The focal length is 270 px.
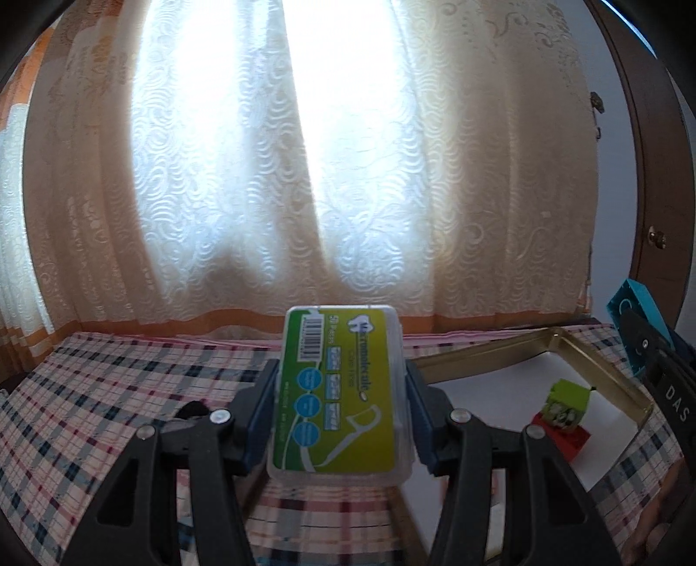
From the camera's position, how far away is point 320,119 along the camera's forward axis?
10.32 inches

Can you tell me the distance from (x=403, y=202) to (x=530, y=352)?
25.5 cm

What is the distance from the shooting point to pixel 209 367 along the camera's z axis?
325mm

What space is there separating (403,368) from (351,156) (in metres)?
0.26

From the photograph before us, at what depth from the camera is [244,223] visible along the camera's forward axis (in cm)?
33.1

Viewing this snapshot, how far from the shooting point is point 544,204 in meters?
0.28

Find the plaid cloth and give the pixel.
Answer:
(108, 392)

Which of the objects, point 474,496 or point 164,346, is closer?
point 474,496

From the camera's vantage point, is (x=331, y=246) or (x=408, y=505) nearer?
(x=408, y=505)

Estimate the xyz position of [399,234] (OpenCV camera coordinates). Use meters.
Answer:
(0.073, -0.077, 0.312)

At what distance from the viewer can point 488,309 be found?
364 mm

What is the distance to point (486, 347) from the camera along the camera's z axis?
0.27m

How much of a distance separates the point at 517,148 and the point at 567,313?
321 millimetres

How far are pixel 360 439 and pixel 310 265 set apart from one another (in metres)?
0.27

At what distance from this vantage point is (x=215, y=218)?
0.35m

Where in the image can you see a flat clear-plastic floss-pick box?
[339, 387]

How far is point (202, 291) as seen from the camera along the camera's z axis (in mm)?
382

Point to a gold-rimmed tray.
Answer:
(578, 344)

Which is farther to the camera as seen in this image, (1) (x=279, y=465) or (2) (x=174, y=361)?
(2) (x=174, y=361)

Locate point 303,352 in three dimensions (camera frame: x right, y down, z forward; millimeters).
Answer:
(-15, 22, 106)
